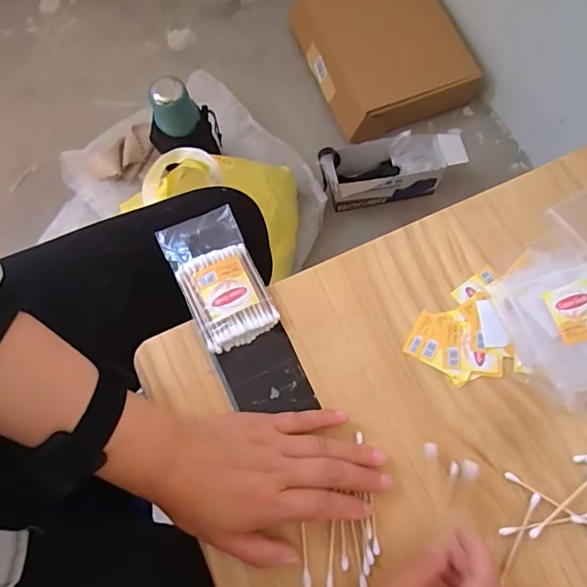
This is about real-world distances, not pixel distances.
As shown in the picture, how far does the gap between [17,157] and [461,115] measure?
1.067 m

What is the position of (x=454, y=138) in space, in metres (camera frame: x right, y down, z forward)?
(0.317, -0.304, 0.938)

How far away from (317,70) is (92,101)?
51.8 centimetres

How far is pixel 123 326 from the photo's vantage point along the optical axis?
44.0 centimetres

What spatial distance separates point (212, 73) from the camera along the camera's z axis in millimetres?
1110

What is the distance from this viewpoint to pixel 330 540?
335 millimetres

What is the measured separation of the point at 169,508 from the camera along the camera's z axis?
305mm

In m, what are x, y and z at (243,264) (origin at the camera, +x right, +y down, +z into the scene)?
(-0.041, -0.023, 0.385)

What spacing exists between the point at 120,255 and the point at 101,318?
6.0 centimetres

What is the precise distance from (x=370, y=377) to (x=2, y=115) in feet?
3.952

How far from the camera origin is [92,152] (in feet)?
3.127

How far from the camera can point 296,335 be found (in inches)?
15.02

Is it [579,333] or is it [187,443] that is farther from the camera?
[579,333]

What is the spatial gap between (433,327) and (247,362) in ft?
0.492

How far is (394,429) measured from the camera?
1.156 ft

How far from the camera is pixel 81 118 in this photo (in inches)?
43.70

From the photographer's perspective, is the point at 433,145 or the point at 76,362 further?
the point at 433,145

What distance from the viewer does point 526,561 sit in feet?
1.083

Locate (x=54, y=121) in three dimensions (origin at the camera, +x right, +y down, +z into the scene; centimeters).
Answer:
(-56.1, -40.2, 112.1)

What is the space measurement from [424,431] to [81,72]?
3.904 ft

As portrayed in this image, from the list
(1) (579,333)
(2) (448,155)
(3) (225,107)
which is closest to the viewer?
(1) (579,333)

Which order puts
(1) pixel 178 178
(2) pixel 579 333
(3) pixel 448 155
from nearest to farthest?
(2) pixel 579 333, (1) pixel 178 178, (3) pixel 448 155

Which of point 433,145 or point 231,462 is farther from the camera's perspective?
point 433,145
